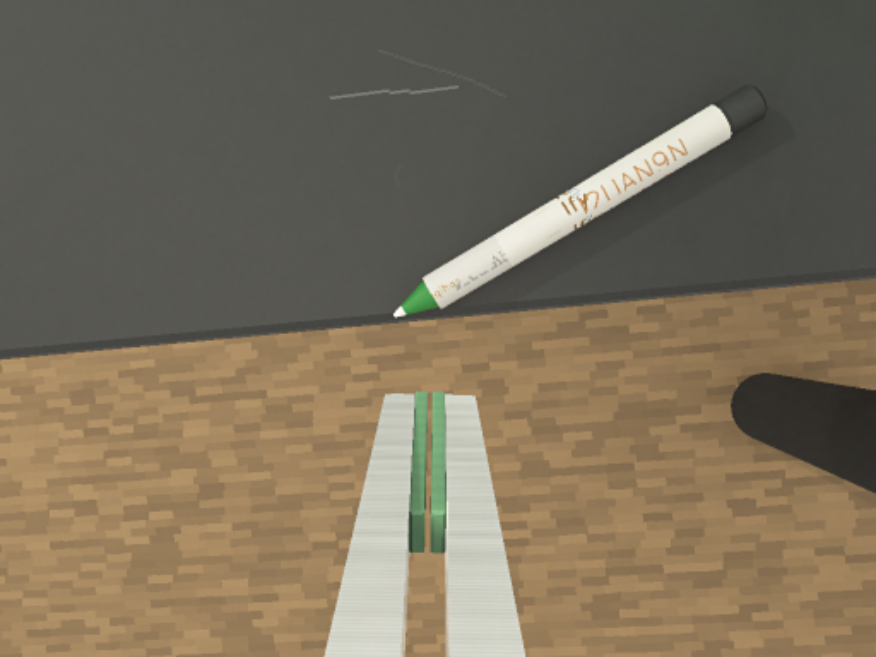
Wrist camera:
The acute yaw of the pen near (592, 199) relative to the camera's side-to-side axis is 30°.
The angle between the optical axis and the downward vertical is 6°.
